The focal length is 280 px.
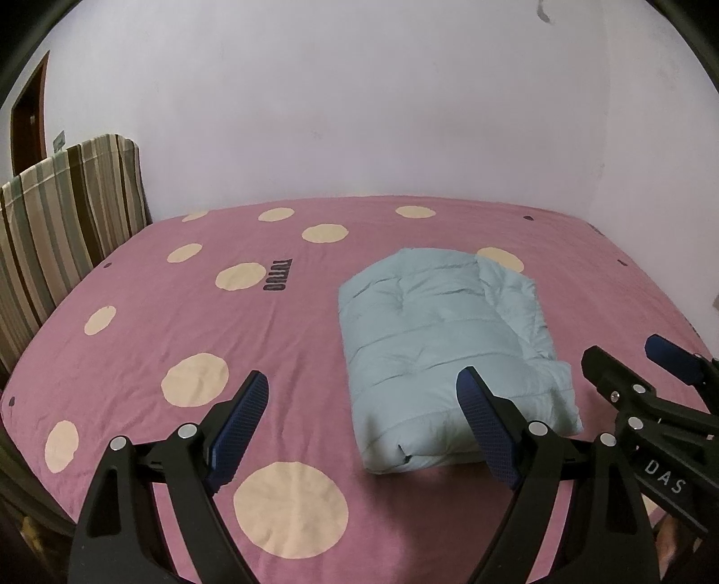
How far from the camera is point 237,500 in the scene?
0.560 ft

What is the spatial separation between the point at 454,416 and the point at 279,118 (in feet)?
2.81

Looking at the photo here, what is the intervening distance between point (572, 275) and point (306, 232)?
0.58 meters

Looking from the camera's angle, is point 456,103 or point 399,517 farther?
point 456,103

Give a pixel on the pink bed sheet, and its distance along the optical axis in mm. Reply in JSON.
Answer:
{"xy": [180, 315], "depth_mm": 381}

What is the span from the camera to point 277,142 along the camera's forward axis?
0.72m

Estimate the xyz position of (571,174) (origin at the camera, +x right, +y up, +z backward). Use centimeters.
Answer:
(73.5, 43.4, -70.2)

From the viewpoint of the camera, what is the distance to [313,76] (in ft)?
1.98

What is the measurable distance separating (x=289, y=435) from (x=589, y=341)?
16.43 inches

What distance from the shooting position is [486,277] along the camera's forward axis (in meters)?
0.34

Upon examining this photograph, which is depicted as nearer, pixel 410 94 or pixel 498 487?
pixel 498 487

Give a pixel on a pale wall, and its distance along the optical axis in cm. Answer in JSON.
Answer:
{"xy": [360, 112], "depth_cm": 66.9}

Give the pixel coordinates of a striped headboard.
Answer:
(63, 211)

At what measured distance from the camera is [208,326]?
361 mm

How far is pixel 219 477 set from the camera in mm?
61

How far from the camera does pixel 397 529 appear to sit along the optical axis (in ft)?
0.52

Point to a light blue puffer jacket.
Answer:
[445, 351]

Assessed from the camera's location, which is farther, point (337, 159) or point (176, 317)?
point (337, 159)

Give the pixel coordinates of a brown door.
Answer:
[29, 121]

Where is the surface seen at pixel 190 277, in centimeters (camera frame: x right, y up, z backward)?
(-33.8, 3.9, -47.0)

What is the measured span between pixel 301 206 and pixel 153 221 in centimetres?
68.2

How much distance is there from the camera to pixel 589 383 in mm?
252
